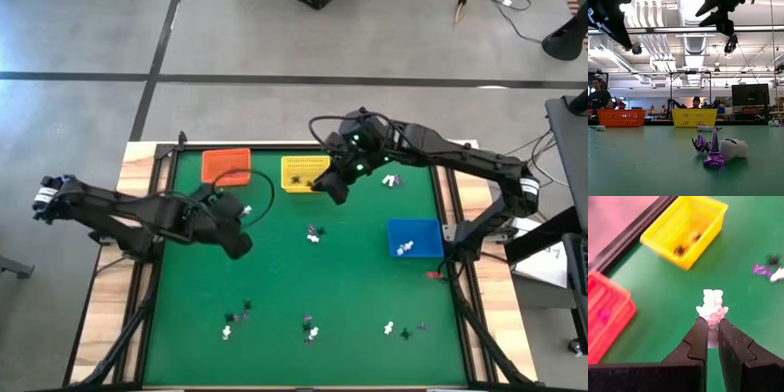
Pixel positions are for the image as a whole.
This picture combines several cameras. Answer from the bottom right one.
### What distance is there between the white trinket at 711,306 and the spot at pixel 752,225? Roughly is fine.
0.34 m

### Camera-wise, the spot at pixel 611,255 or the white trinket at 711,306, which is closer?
The white trinket at 711,306

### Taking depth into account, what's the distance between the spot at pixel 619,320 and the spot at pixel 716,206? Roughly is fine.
0.29 m

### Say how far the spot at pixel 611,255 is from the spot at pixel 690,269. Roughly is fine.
0.19 m

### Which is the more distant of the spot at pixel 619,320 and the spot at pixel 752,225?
The spot at pixel 752,225

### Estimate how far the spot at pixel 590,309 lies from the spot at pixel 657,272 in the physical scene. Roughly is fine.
0.16 m

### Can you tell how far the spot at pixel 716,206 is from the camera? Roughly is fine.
0.35 m

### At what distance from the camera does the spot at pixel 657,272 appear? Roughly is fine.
0.38 m

